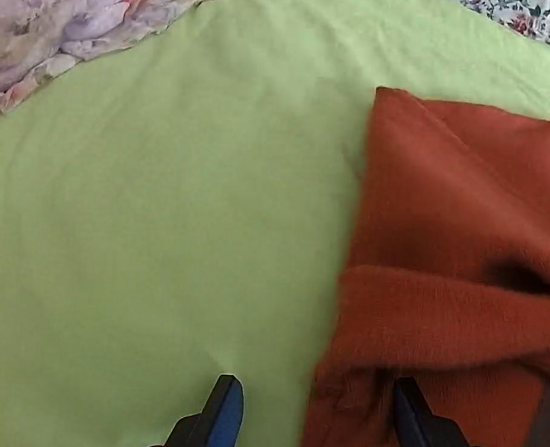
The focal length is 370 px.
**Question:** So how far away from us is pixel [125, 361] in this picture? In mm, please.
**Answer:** 132

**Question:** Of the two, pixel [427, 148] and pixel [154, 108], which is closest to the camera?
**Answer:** pixel [427, 148]

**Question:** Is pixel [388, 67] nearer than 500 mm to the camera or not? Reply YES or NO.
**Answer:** YES

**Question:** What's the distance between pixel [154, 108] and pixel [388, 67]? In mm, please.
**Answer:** 180

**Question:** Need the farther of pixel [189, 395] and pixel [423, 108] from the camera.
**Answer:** pixel [423, 108]

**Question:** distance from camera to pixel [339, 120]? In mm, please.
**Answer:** 227

